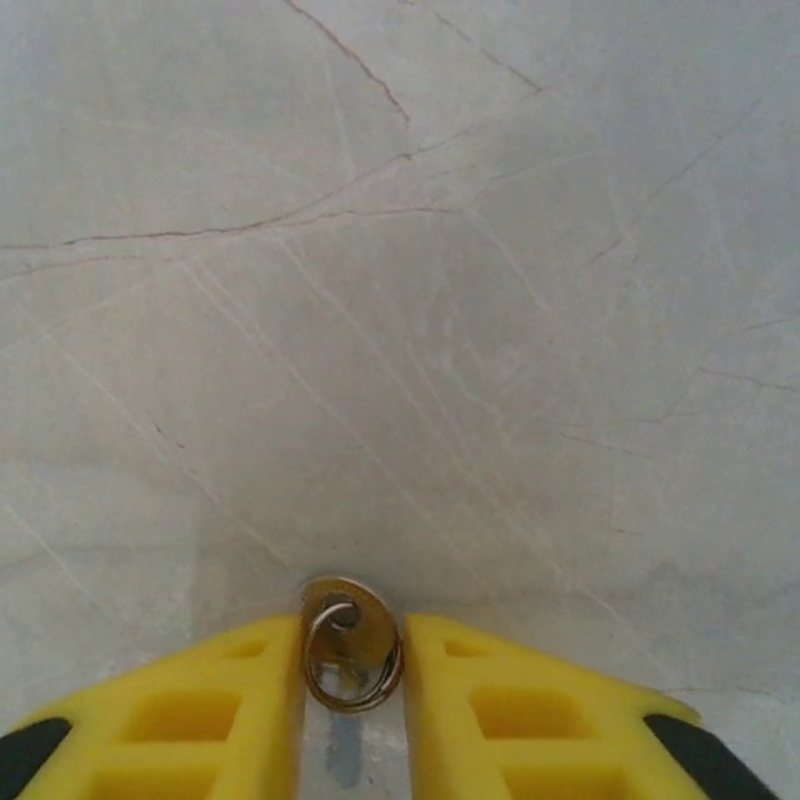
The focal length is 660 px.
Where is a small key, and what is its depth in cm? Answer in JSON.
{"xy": [350, 642], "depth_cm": 9.2}
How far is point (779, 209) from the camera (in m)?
0.084
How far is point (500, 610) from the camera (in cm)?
9.4
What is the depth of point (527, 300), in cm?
8.8
